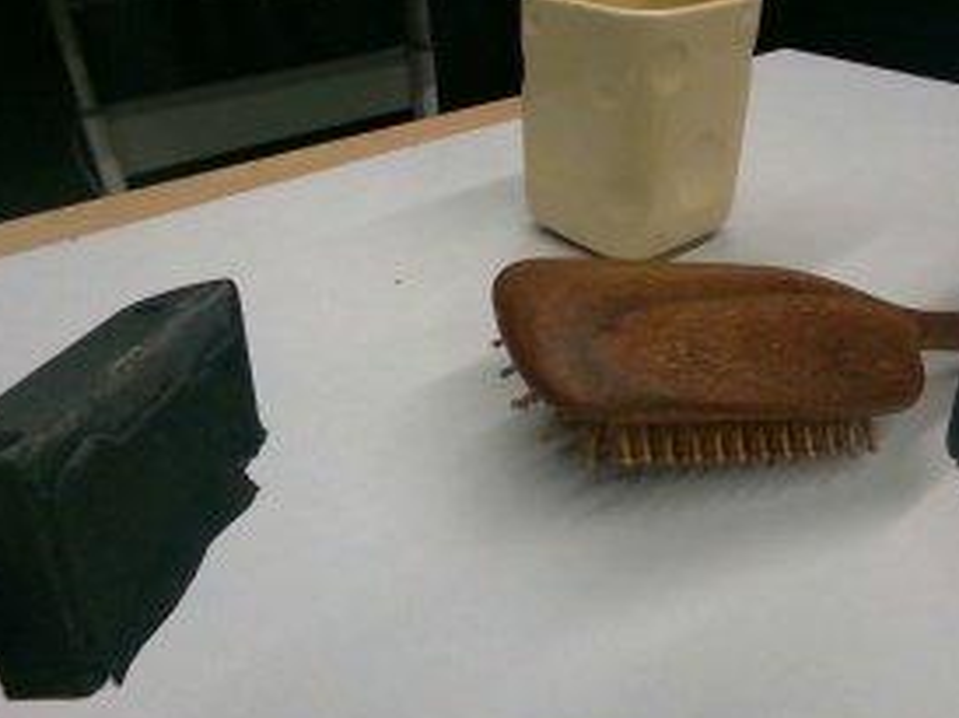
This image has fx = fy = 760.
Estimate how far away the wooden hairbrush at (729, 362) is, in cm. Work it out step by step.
Actual size ≈ 12.2 cm
Endpoints: (512, 362), (918, 362)
Size in the image = 918 − 512 = 406 px
Distance = focal length × actual size ÷ size in the image = 760 × 12.2 ÷ 406 = 22.8 cm
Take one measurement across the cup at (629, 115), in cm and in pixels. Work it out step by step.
Actual size ≈ 9.8 cm
Endpoints: (523, 115), (743, 115)
Size in the image = 743 − 523 = 220 px
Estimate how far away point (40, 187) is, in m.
1.457
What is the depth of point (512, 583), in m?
0.203
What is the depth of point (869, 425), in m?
0.241
